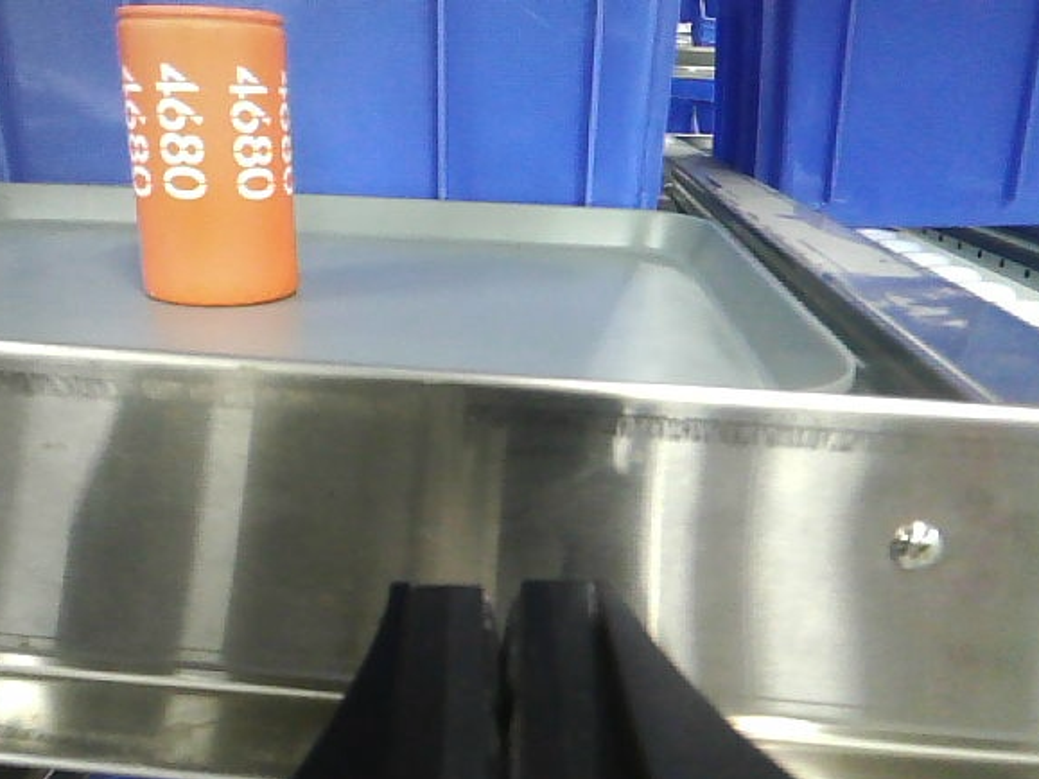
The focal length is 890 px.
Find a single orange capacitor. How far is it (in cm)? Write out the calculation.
Location: (210, 153)
Opposite edges: (131, 159), (292, 150)
Span in pixels = √((292 - 131)² + (159 - 150)²) = 161 px
True span ≈ 4.5 cm
Distance from the camera = focal length × true span / span in pixels = 890 × 4.5 / 161 = 24.9 cm
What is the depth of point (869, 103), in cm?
52.1
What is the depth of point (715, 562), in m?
0.174
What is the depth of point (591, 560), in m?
0.184
